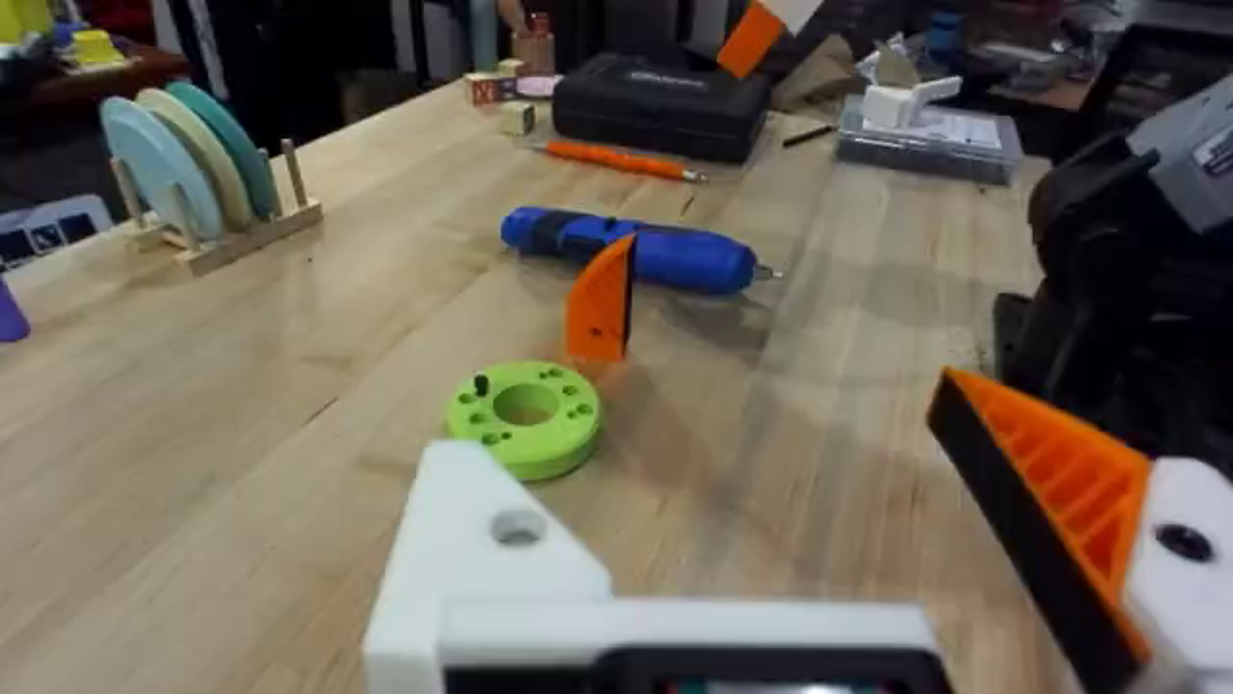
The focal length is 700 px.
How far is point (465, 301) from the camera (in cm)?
52.8
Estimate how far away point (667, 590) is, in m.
0.333
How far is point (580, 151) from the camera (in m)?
0.761
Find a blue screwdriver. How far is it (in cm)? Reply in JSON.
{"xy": [690, 259], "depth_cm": 52.7}
